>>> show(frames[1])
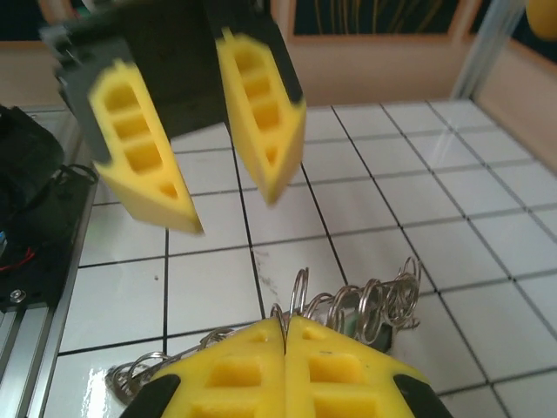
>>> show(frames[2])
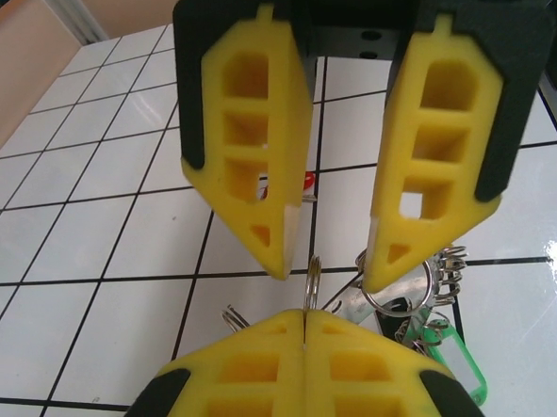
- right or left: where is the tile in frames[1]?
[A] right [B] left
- [A]
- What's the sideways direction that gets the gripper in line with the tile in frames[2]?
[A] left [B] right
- [A]
